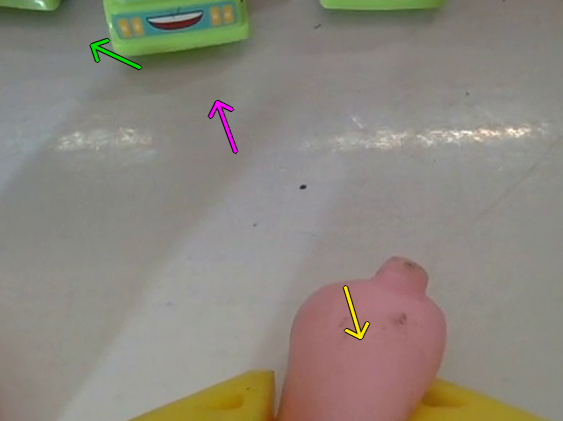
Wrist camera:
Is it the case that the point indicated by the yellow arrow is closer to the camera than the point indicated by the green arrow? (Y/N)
Y

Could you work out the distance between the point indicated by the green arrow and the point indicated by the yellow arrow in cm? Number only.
9.4

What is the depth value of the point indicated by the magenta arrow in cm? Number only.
12.4

